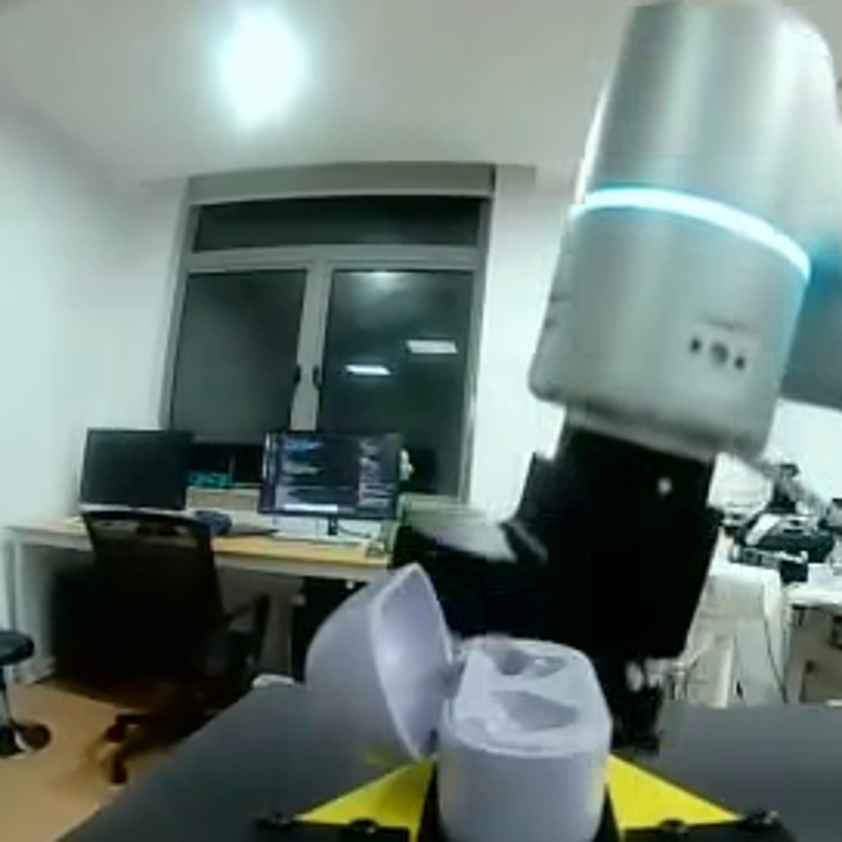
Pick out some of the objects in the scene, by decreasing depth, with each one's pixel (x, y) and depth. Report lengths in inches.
1. computer monitor: [332, 475]; 95.6 in
2. computer monitor: [122, 468]; 94.0 in
3. wooden desk: [32, 552]; 88.0 in
4. black office chair: [159, 577]; 65.4 in

